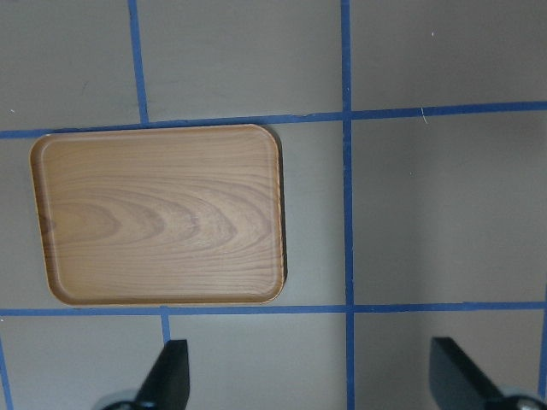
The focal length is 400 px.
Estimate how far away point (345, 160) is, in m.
0.47
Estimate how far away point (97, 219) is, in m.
0.50
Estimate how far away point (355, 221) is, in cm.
48.0
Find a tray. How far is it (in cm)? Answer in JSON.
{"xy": [156, 217], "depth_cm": 49.6}
